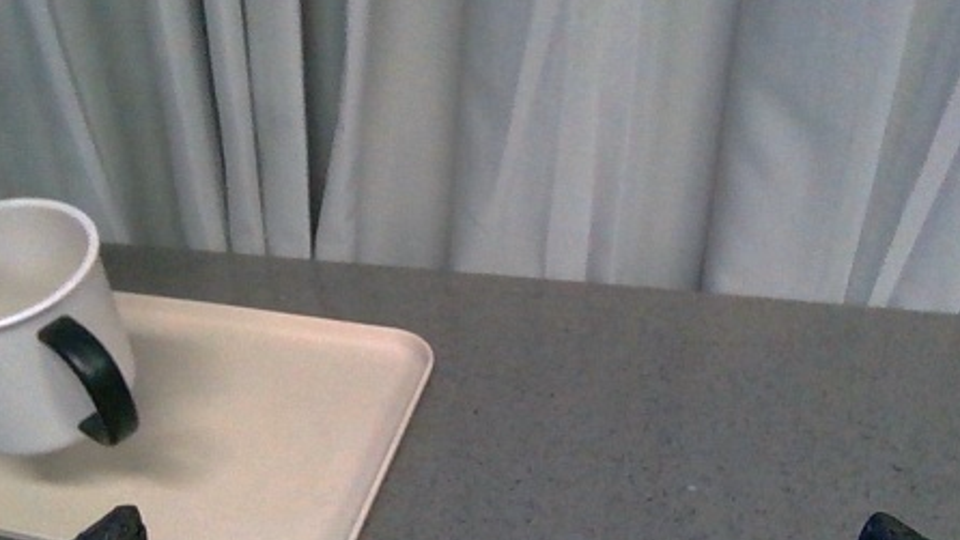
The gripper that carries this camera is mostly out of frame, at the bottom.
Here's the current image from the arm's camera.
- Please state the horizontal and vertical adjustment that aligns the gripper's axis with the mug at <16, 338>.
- left 7.5 inches, then down 4.6 inches
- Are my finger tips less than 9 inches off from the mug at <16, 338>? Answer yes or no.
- no
